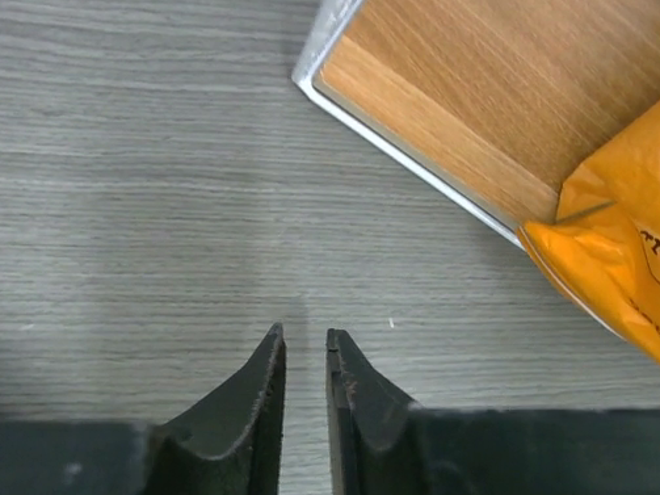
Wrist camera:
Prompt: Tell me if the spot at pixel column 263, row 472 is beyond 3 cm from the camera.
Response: Yes

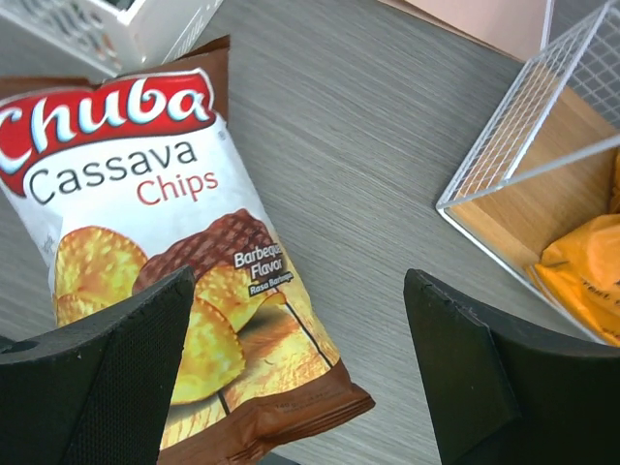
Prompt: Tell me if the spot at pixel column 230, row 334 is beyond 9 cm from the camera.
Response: Yes

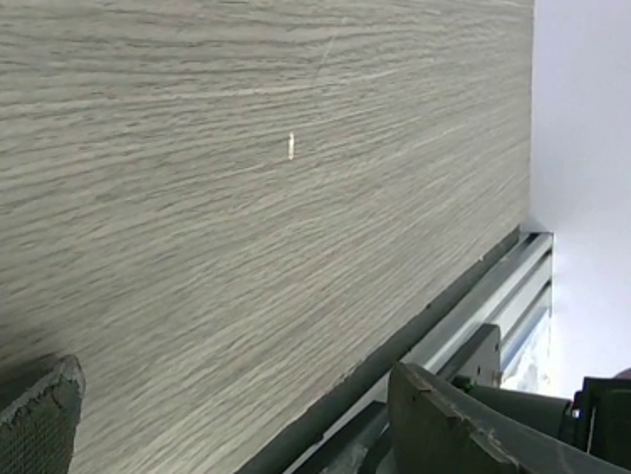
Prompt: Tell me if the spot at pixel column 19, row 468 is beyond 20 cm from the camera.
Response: No

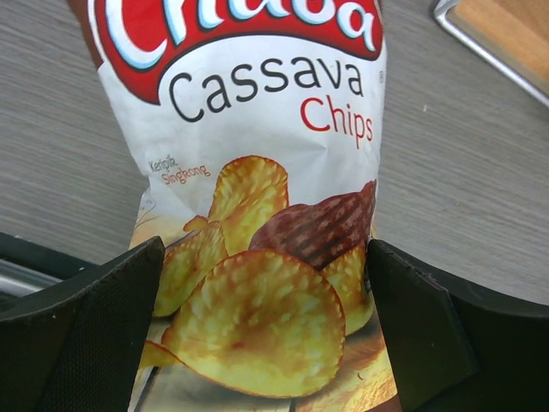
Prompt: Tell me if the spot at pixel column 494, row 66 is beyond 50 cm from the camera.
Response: No

